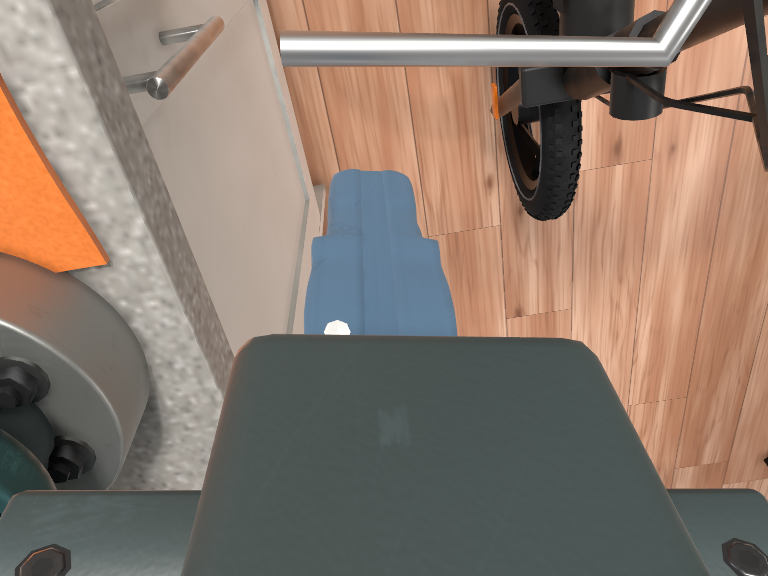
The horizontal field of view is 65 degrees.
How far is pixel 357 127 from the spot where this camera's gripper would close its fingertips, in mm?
1056

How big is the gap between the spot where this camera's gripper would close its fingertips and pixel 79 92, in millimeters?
145

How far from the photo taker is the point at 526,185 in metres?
1.037

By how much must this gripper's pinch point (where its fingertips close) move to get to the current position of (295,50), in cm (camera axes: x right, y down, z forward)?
(-2.1, -4.2, 0.3)

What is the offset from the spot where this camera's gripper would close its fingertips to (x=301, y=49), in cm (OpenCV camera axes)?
(-1.9, -4.2, 0.3)

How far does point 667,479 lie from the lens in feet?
6.059

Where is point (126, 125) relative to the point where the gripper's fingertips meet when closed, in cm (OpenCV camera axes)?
(-11.0, -4.7, 10.0)

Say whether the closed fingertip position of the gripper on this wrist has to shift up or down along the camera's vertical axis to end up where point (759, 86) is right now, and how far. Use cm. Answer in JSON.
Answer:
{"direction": "up", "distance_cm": 5.5}

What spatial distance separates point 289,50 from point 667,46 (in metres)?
0.109

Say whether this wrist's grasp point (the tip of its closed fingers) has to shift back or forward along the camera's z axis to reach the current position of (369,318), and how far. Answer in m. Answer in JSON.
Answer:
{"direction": "back", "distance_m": 0.060}

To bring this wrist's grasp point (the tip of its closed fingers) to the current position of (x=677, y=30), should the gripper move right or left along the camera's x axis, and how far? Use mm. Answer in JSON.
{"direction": "right", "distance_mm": 88}

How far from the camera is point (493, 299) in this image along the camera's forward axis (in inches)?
56.35

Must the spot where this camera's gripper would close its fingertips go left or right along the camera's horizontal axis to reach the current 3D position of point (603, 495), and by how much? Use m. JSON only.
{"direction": "right", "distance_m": 0.018}

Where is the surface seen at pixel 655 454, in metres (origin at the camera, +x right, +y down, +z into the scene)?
(0.802, 0.492, 1.778)

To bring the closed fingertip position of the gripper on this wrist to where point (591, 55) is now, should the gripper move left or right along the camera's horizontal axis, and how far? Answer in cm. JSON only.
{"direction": "right", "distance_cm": 6.4}

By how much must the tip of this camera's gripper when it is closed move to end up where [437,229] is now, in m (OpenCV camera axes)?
(0.121, -0.103, 1.151)

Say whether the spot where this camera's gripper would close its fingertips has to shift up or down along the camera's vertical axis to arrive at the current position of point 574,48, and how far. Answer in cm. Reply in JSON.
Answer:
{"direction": "up", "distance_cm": 4.4}

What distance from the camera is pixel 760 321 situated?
1.507 metres
